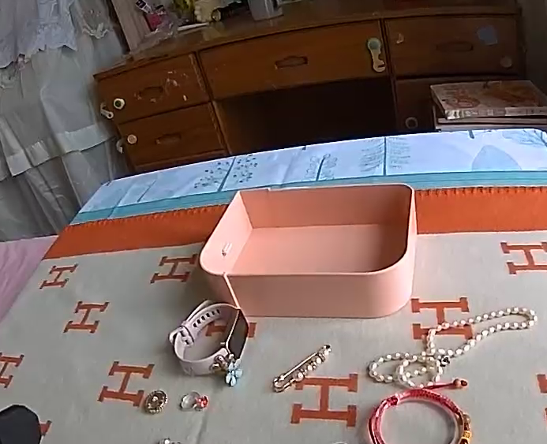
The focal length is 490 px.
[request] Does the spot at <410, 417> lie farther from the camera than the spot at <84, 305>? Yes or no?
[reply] No.
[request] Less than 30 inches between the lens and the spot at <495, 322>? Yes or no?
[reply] Yes.
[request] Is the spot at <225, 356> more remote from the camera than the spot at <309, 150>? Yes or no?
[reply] No.
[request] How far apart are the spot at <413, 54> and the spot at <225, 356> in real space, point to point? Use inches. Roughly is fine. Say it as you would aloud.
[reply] Forty inches.
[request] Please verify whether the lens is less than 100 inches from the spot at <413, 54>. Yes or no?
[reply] Yes.
